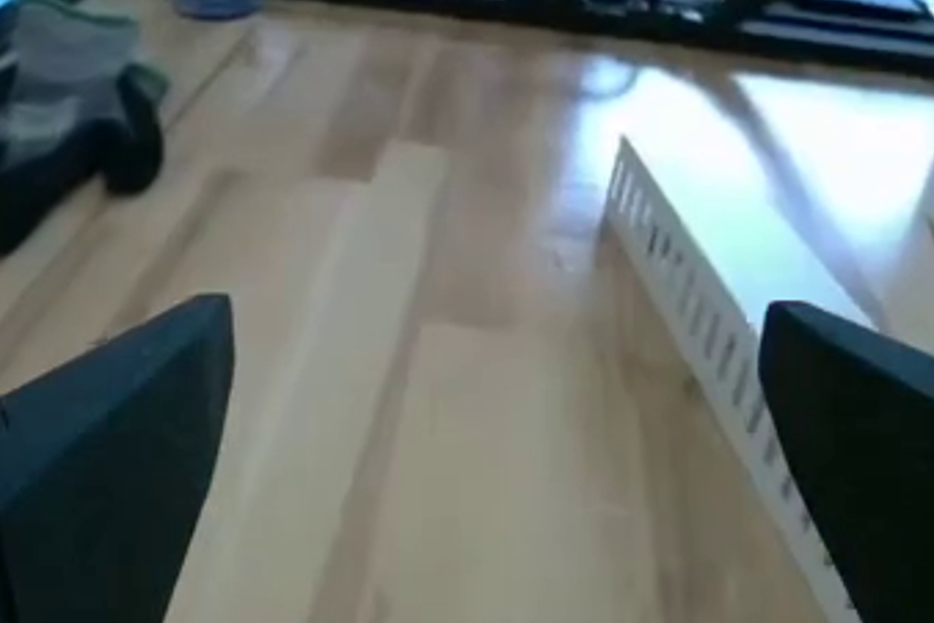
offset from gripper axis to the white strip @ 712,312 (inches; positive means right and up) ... [4.2, -4.6]
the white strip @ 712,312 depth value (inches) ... 14.4
